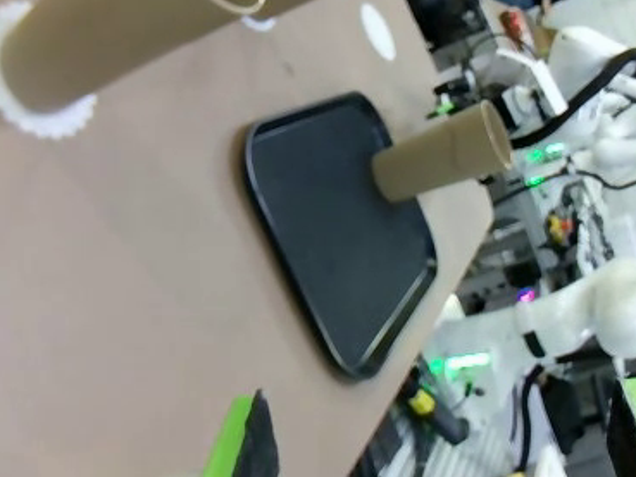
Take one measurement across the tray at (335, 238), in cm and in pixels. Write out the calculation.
Physical size ≈ 26.1 cm
Edge pixels: (296, 113), (394, 341)
Apparent size = √((394 − 296)² + (341 − 113)²) = 248 px
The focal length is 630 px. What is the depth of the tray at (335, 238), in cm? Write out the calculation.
Depth = focal length × physical size / apparent size = 630 × 26.1 / 248 = 66.3 cm
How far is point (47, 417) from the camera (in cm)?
28.7
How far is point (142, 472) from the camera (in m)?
0.33
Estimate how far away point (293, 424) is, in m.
0.47
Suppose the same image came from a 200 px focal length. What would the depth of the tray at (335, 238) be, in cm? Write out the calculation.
Depth = focal length × physical size / apparent size = 200 × 26.1 / 248 = 21.0 cm
